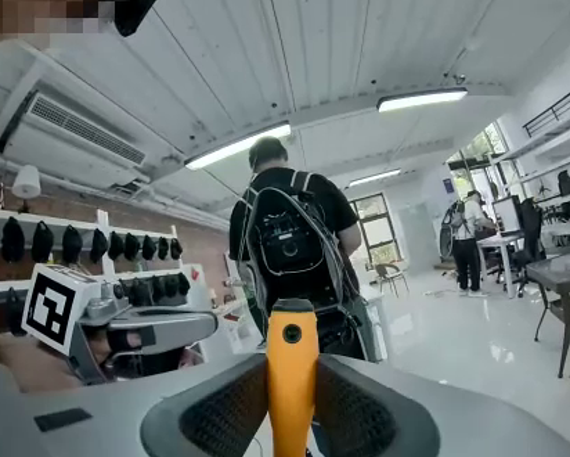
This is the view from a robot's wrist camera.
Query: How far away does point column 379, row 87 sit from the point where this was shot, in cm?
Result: 227.0 cm
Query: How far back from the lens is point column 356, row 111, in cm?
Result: 235.4 cm
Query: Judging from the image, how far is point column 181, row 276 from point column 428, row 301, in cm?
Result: 376.6 cm
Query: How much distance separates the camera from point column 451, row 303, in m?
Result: 2.476 m
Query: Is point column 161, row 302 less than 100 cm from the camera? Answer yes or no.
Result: No
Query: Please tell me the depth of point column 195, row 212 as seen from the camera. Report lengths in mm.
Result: 3838 mm
